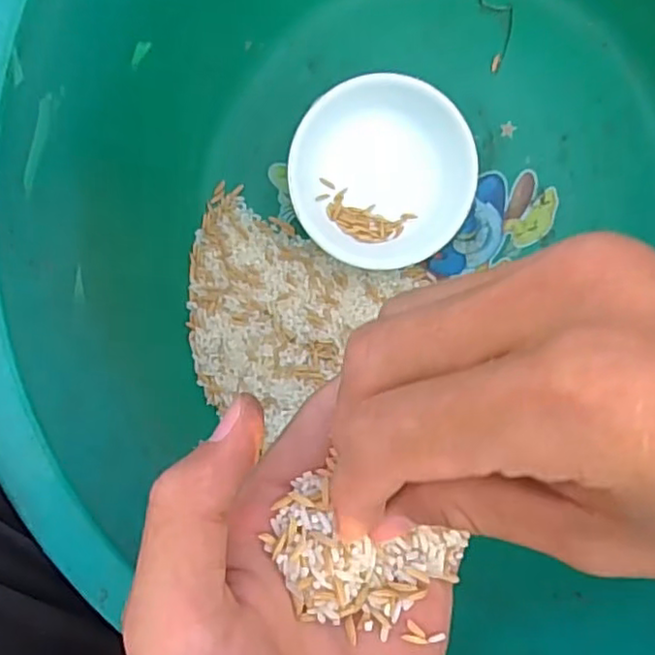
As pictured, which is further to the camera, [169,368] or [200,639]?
[169,368]

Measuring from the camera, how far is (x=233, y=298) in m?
0.323

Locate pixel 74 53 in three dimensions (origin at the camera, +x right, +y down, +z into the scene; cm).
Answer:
(-8.0, -8.6, 20.5)

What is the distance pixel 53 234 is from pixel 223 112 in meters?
0.130

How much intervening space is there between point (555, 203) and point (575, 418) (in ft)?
0.822

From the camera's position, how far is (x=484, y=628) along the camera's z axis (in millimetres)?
255

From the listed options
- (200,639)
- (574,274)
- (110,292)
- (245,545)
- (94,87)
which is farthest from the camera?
(110,292)

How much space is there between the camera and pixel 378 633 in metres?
0.185

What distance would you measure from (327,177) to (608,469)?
23.7 centimetres

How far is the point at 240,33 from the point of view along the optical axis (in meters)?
0.295

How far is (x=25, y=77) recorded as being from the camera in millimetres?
180

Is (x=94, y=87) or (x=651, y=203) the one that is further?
(x=651, y=203)

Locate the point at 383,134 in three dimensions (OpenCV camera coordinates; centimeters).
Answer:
(2.6, -9.1, 30.8)

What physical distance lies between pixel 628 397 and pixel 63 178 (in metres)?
0.187

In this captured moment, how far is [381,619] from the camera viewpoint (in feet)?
0.607

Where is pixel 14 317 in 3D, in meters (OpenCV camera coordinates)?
(-0.091, -0.003, 0.190)

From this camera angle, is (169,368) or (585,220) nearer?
(169,368)

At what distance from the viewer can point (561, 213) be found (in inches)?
13.20

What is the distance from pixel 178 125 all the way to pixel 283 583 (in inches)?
8.07

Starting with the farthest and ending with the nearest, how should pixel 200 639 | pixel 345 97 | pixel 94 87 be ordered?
pixel 345 97
pixel 94 87
pixel 200 639

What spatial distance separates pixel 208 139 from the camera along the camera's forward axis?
0.315 metres

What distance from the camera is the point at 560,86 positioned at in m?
0.319

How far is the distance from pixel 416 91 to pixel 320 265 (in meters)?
0.094
